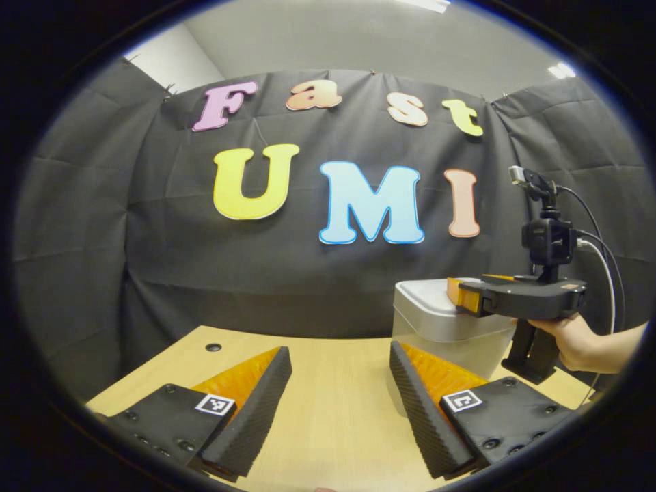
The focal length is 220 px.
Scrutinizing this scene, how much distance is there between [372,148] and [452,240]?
0.586 metres

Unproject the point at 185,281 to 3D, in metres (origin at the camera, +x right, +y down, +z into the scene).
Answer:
(-0.654, 0.176, 0.835)

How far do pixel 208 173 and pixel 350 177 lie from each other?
0.638 m

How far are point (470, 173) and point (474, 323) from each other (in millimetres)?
946

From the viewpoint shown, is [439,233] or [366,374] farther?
[439,233]

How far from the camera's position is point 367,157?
85.4 cm

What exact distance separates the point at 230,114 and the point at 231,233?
712 millimetres

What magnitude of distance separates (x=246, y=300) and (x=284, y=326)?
0.663ft

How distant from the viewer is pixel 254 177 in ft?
2.775

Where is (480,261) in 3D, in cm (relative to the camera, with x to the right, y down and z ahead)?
(74.4, 7.9, 87.6)

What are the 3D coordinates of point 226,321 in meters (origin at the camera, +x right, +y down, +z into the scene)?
(-0.456, 0.377, 0.845)

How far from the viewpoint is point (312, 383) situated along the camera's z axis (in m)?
0.502

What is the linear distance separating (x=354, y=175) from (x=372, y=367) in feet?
2.652

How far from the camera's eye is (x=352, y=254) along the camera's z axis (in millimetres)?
843

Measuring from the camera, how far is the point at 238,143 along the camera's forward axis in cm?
84.6

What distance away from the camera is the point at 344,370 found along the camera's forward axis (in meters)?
0.575

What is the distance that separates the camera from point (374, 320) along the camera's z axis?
0.839 m

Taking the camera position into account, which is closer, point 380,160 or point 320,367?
point 320,367

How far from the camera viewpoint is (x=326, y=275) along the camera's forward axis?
0.841 meters

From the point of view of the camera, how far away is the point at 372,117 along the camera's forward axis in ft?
2.787
